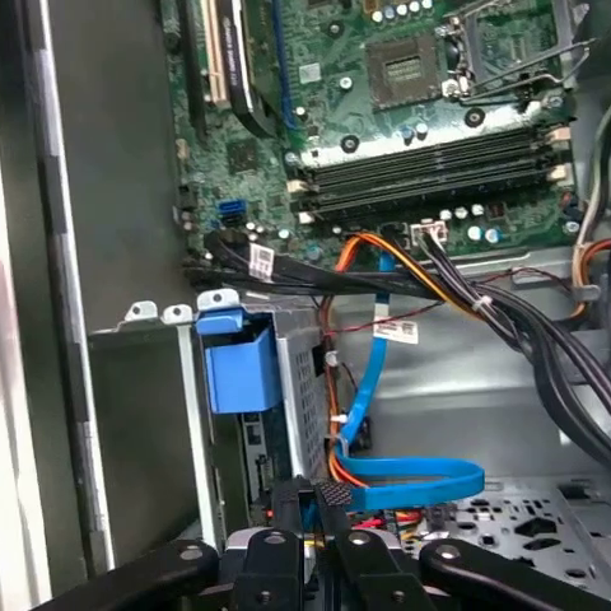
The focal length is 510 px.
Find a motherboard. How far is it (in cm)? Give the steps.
Location: (334, 120)
Opposite edges: (176, 132), (569, 132)
Size in the image = 569 - 176 = 393 px
Physical size ≈ 24.5 cm
Depth = focal length · physical size / size in the image = 510 · 24.5 / 393 = 31.8 cm
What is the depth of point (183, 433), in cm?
32.0
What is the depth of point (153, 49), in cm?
34.0
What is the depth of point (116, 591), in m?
0.094
